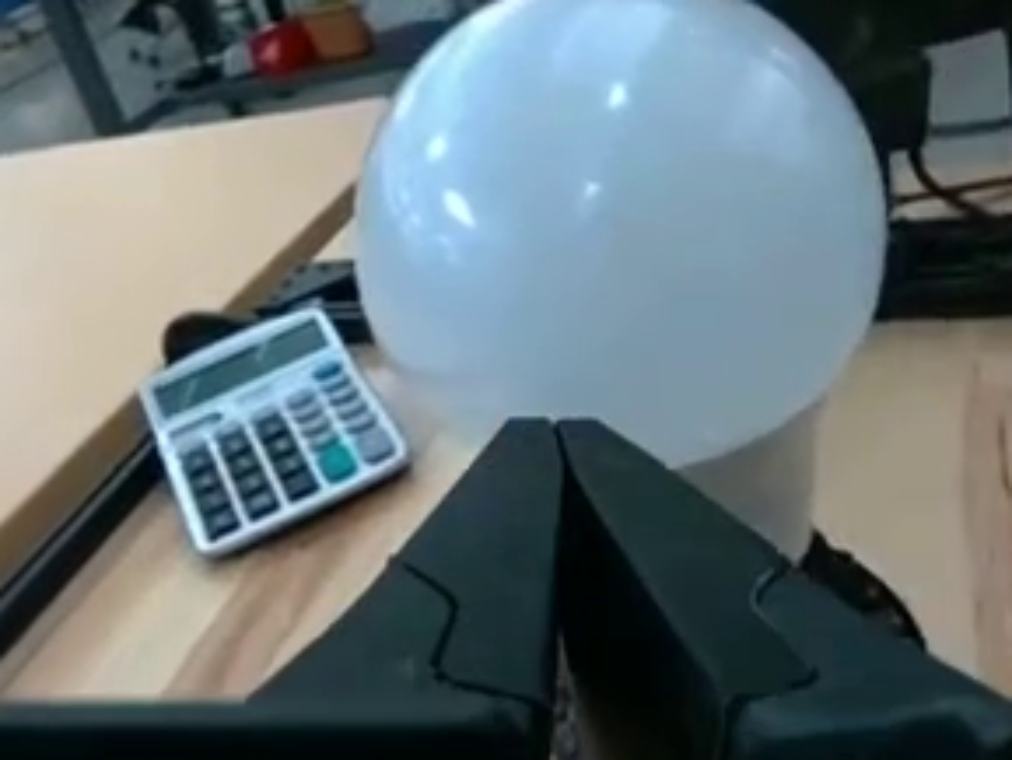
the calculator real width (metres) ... 0.121
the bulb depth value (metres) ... 0.122
